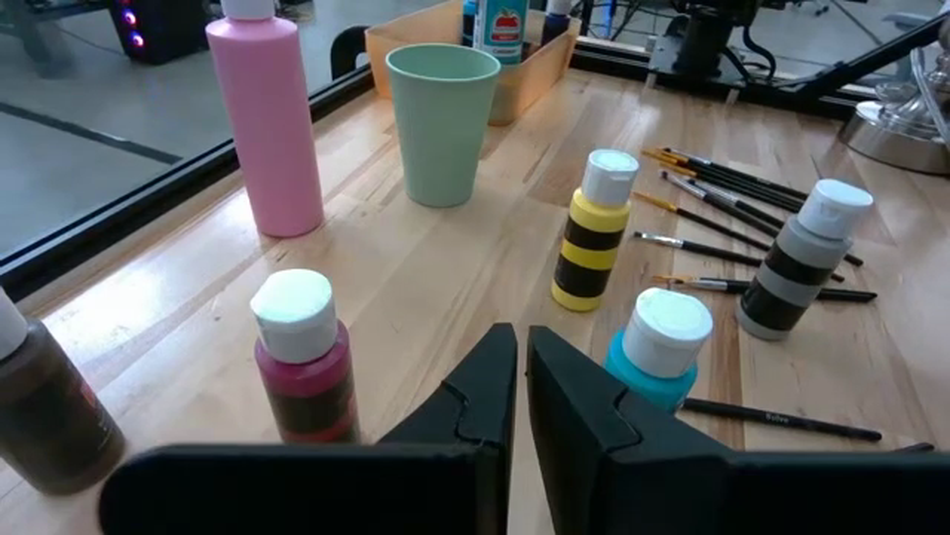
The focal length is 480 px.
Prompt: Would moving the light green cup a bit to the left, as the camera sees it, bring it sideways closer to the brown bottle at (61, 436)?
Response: yes

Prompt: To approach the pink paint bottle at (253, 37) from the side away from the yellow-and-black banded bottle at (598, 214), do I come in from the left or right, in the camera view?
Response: left

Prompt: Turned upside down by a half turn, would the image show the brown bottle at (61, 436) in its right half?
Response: yes

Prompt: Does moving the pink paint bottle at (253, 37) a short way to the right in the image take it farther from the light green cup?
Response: no

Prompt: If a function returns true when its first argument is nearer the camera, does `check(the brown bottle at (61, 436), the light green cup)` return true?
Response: yes

